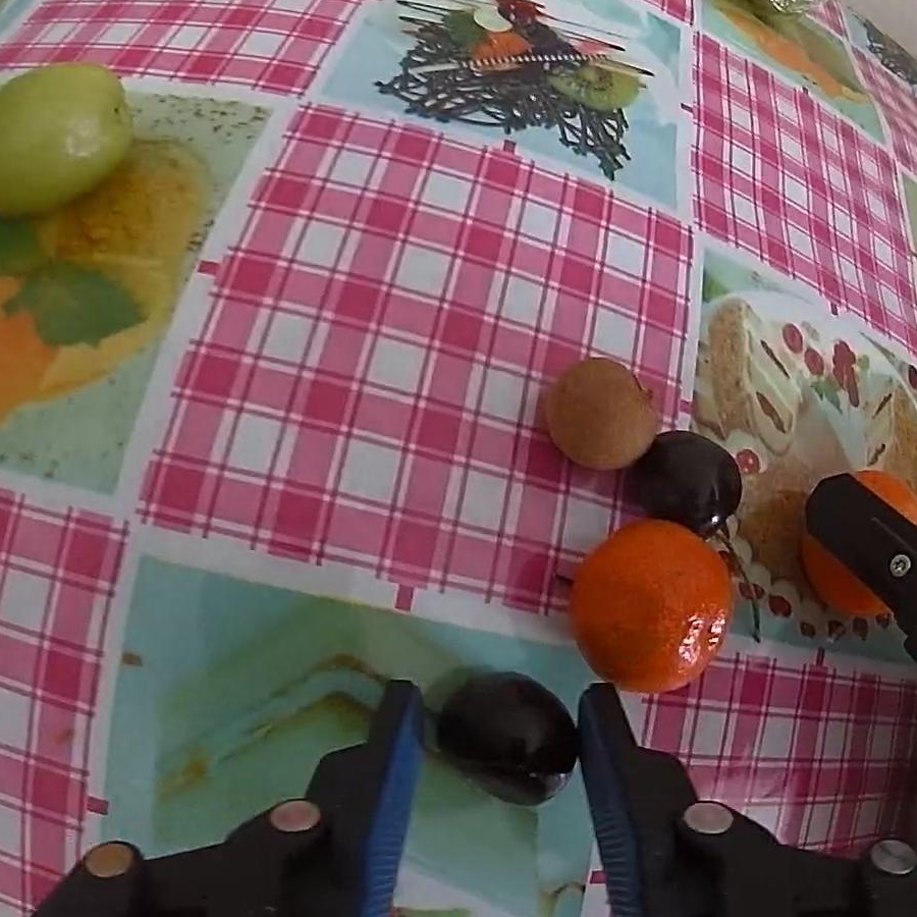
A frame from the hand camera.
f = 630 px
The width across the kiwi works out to 0.9 inches.
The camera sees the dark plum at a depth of 4.4 inches.
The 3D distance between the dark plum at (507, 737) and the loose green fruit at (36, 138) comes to 6.4 inches.
